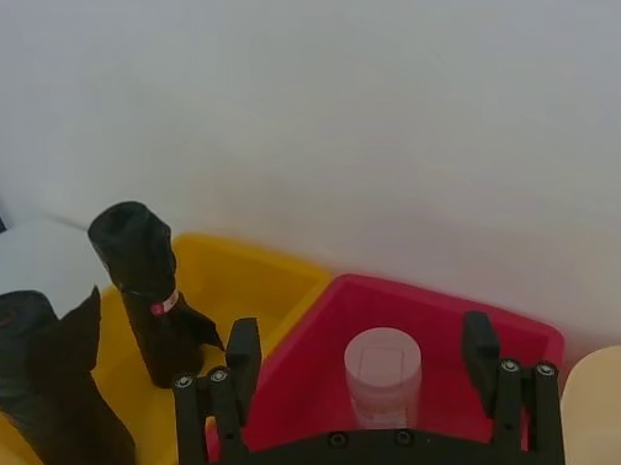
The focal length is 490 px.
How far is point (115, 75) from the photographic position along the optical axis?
479 millimetres

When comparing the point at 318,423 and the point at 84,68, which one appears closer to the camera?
the point at 318,423

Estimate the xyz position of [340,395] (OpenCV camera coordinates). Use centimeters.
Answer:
(2.4, 12.9, 38.5)

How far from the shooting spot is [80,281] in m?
0.557

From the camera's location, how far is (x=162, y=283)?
1.187 ft

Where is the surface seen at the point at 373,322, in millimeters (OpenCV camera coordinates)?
(54, 76, 407)

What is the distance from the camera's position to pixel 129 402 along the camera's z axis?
0.406 meters

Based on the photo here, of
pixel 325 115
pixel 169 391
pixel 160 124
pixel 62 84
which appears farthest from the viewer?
pixel 62 84

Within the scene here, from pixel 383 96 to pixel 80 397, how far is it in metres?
0.270

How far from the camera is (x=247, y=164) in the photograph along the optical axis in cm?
43.9

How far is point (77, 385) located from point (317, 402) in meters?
0.174

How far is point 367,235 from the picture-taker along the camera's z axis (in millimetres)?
402

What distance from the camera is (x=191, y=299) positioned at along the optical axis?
0.510m

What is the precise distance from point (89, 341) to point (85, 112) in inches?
13.26

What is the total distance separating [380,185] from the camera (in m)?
0.370

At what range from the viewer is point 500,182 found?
0.314 meters

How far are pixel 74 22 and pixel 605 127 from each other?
18.43 inches

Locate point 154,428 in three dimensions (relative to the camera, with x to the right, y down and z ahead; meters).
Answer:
(-0.120, 0.153, 0.385)

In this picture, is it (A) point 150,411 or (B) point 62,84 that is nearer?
(A) point 150,411

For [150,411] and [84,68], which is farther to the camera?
[84,68]

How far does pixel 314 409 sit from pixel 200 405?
26.2 centimetres

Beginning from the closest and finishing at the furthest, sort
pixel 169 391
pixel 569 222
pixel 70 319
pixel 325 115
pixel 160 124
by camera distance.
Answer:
pixel 70 319 < pixel 569 222 < pixel 325 115 < pixel 169 391 < pixel 160 124

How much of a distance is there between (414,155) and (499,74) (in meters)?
0.082
